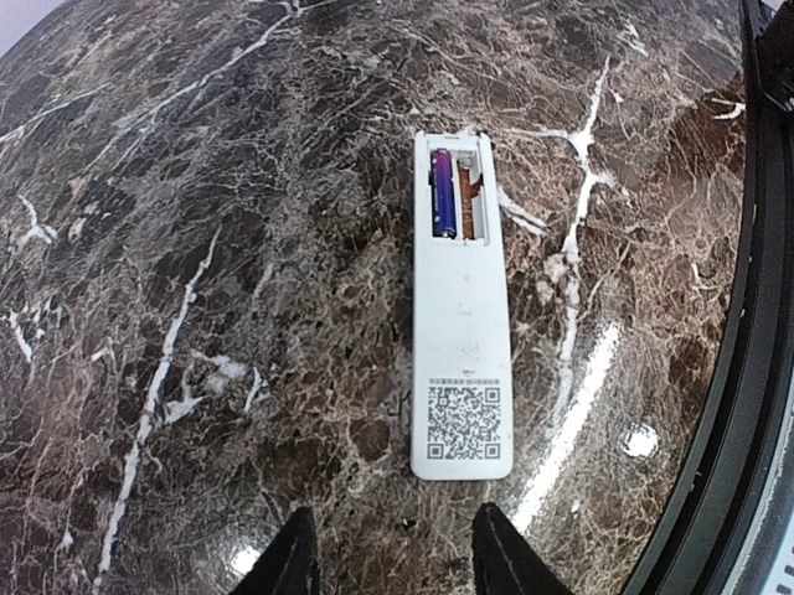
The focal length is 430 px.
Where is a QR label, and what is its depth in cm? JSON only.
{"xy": [464, 414], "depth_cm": 14.1}
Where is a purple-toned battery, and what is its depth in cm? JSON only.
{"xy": [444, 226], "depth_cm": 16.8}
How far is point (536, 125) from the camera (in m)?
0.212
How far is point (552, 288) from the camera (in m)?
0.179
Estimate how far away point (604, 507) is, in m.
0.145
